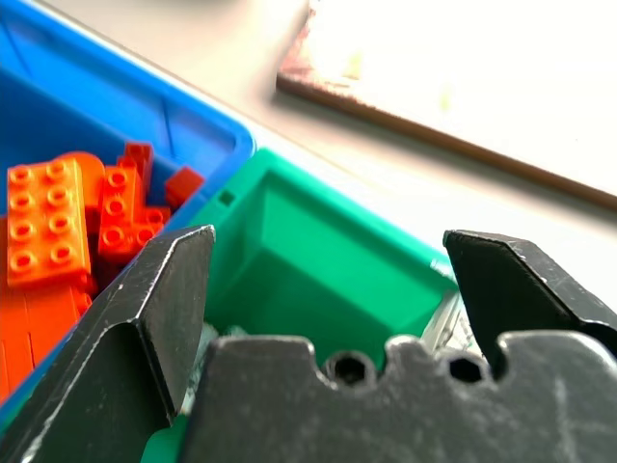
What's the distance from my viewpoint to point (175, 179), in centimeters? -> 21.7
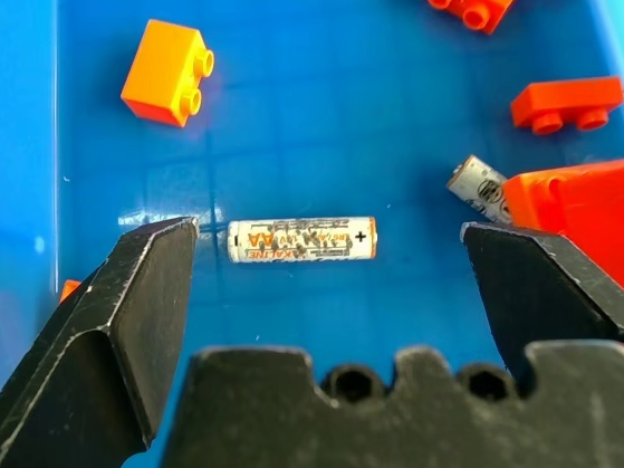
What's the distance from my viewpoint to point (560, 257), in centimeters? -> 7.4
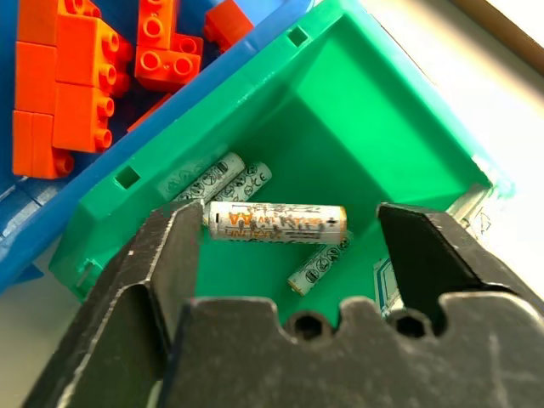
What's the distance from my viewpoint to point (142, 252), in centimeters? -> 6.5
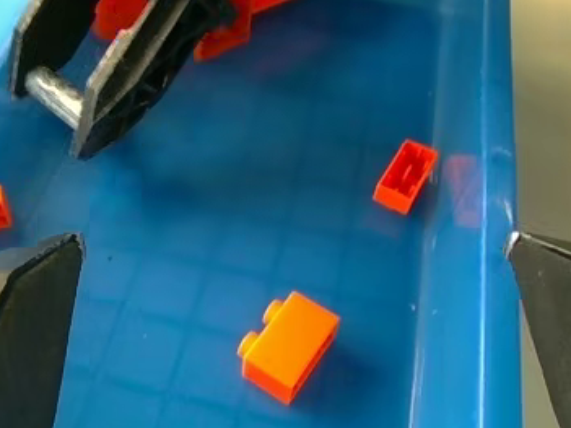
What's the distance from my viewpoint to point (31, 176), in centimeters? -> 25.6
